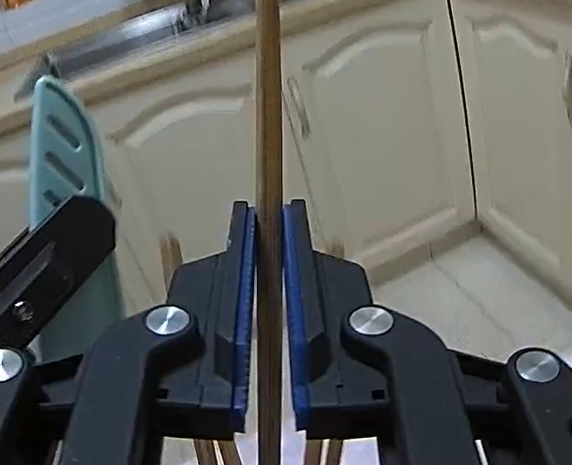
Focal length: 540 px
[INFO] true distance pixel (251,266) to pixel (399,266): 138.0 cm
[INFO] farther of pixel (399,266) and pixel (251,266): pixel (399,266)
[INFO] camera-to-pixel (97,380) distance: 7.0 cm
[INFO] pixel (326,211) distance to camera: 127.2 cm
